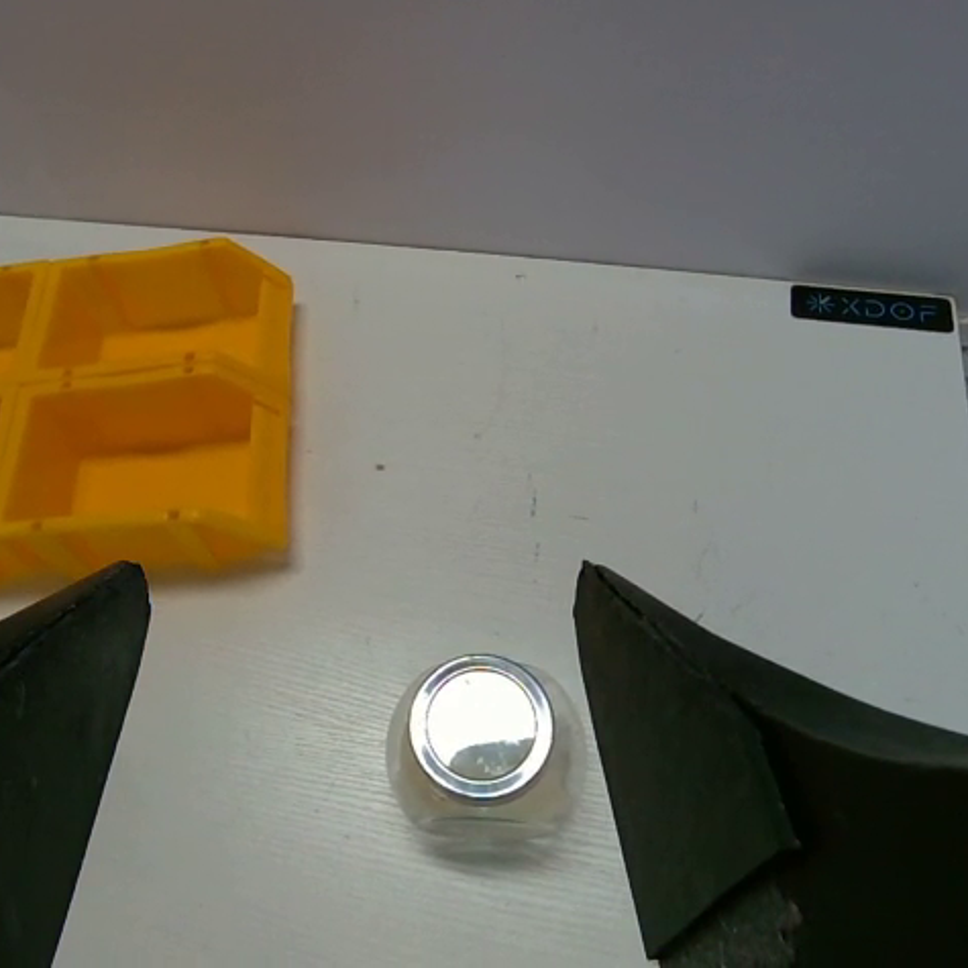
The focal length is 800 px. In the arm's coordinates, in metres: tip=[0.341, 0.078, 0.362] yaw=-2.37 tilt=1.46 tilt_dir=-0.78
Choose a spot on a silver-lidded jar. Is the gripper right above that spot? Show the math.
Silver-lidded jar: at (486, 734)
Going straight down, the gripper lands at: (465, 858)
Error right in the picture ≈ 0.017 m
Error up in the picture ≈ 0.039 m
Picture right, in the arm's axes = (cos(yaw), sin(yaw)) = (cos(-2.37), sin(-2.37)) = (-0.717, -0.697)
Picture up, in the arm's axes = (-sin(yaw), cos(yaw)) = (0.697, -0.717)
Move = error right × picture right + error up × picture up = 0.017 × (-0.717, -0.697) + 0.039 × (0.697, -0.717) = (0.015, -0.040) m
Target = tip + move = (0.341, 0.078) + (0.015, -0.040) = (0.356, 0.038) m
Length of the move = √(0.015² + (-0.040)²) = 0.043 m
Lined up (within 0.02 m)? 0.043 ≥ 0.02, so no
